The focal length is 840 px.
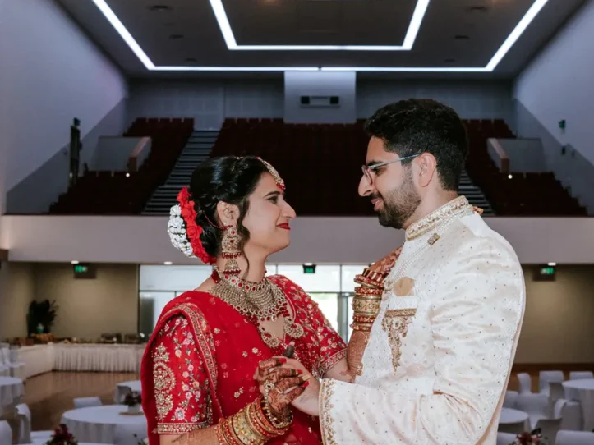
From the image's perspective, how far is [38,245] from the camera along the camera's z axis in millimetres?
16168

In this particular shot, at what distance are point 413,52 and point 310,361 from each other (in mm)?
20408

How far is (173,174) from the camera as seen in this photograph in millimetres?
21139

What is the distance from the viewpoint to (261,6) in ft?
59.6

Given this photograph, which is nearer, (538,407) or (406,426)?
(406,426)

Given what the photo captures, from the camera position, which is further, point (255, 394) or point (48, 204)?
point (48, 204)

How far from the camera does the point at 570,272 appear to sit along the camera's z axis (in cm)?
1854

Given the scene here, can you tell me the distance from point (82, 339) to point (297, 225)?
5.83 m

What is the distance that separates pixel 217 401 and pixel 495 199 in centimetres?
1593

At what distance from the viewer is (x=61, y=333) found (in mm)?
18774

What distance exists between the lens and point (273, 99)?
26003 mm

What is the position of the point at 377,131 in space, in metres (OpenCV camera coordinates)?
(0.21, -0.24, 2.18)

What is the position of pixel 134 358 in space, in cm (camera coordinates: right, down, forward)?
(-321, 268, 1686)

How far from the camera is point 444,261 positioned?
2.05 meters

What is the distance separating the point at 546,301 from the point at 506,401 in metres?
9.41

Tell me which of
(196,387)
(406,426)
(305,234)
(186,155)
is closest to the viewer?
(406,426)

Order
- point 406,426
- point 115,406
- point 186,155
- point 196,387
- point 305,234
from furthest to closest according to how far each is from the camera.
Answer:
point 186,155 → point 305,234 → point 115,406 → point 196,387 → point 406,426

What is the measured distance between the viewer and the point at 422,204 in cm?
221

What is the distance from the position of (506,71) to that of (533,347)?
9370mm

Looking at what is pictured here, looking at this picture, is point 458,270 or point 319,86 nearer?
point 458,270

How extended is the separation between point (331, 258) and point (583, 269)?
20.2 feet

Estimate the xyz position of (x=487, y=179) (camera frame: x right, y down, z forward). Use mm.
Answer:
(4307, -977, 18918)

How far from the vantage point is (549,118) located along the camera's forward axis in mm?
20945
